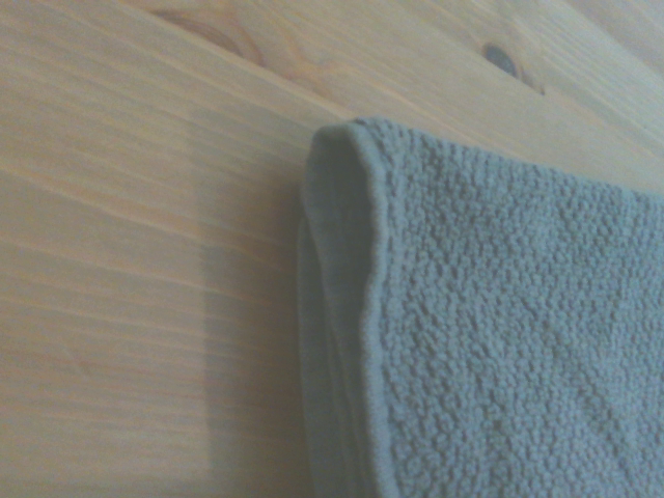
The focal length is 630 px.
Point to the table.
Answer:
[136,239]

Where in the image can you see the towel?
[498, 343]

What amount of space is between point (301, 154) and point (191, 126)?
3.1 centimetres

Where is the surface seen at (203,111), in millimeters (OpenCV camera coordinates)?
(-30, -33, 150)

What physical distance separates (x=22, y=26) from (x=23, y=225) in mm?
42

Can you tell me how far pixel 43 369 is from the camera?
119 mm

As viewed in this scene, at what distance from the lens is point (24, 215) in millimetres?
122

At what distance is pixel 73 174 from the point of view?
0.13 metres

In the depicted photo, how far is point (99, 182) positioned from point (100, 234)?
11 mm

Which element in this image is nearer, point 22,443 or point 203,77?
point 22,443

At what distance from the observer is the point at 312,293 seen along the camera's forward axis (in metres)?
0.15

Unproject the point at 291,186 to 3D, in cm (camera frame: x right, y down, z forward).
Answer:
(-1.0, -1.6, 16.1)

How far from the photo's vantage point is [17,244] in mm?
120

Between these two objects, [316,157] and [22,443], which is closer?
[22,443]

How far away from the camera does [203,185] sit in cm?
14.6

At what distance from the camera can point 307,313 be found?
0.15 m

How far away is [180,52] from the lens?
0.15 metres

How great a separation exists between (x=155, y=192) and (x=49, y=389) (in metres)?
0.05
